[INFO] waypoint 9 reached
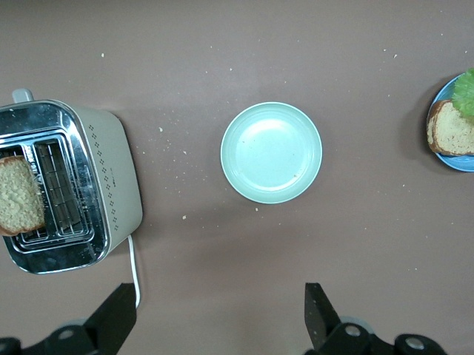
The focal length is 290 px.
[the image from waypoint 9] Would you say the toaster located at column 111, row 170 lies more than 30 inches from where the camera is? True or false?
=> False
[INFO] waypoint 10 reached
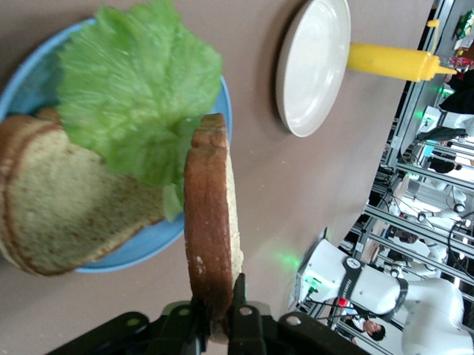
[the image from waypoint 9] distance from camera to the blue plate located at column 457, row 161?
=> 23 inches
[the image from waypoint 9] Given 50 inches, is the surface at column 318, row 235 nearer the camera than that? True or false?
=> True
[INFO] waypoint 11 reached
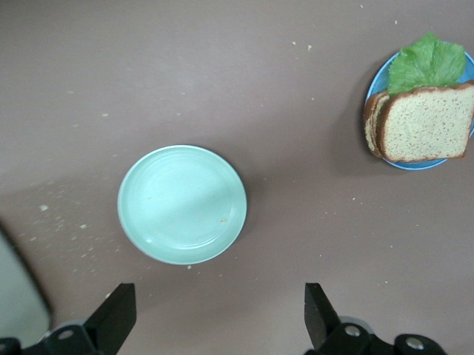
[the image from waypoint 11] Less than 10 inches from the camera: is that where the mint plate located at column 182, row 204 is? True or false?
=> False
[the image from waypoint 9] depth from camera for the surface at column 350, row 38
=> 22 inches
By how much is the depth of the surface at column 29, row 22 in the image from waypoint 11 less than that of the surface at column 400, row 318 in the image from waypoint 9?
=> 10 inches
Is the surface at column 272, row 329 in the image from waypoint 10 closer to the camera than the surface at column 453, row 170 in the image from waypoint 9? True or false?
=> True
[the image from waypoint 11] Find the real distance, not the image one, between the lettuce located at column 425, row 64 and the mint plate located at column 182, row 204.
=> 17 inches
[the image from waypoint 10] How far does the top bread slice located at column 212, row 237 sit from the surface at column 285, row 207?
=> 19 inches
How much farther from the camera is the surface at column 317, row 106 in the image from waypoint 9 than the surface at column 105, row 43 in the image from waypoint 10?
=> 16 inches
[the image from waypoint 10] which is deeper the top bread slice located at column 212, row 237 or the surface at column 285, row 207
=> The surface at column 285, row 207
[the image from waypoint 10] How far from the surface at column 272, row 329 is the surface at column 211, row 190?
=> 2 inches
